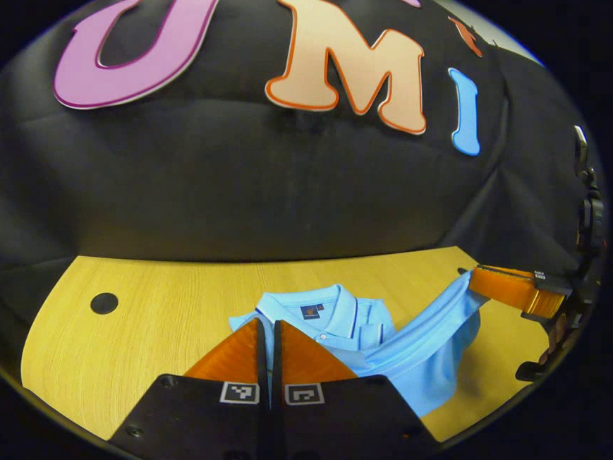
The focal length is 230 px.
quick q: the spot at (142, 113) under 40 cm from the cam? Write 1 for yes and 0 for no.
1

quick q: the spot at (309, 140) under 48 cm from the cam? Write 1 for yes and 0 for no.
1

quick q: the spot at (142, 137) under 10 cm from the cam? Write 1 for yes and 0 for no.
0

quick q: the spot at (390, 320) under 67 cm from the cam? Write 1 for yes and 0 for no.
1

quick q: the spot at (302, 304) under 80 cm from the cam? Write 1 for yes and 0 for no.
1

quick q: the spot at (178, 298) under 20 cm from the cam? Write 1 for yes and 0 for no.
0

